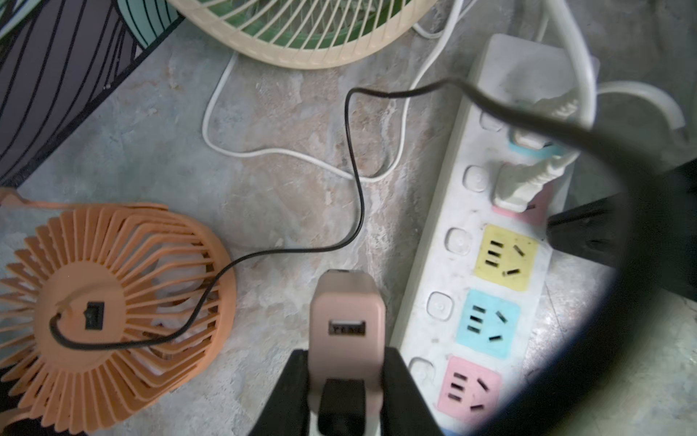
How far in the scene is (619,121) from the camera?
0.19 meters

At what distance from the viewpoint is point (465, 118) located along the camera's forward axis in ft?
0.55

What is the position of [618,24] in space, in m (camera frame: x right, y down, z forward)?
(0.216, -0.144, 0.192)

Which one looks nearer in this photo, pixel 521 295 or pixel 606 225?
pixel 606 225

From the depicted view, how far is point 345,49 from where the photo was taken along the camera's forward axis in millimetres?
178

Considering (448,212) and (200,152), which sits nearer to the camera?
(448,212)

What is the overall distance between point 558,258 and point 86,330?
1.011ft

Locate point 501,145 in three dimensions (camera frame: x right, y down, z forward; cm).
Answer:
(10.5, -4.7, 16.4)

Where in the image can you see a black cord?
(354, 169)

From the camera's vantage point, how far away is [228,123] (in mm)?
209

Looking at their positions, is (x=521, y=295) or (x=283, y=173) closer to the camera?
(x=521, y=295)

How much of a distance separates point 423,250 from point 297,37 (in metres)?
0.19

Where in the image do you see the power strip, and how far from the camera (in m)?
(449,287), 0.160 m

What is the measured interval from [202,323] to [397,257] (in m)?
0.14

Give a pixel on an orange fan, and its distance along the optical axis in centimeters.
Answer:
(105,301), 13.6 centimeters

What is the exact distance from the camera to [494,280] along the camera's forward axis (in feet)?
0.52

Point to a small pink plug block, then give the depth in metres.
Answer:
[347,306], 0.081 metres

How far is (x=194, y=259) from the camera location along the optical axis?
0.539 feet

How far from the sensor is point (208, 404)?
0.19 m

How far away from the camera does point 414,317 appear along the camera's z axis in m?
0.16

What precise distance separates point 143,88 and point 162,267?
168mm
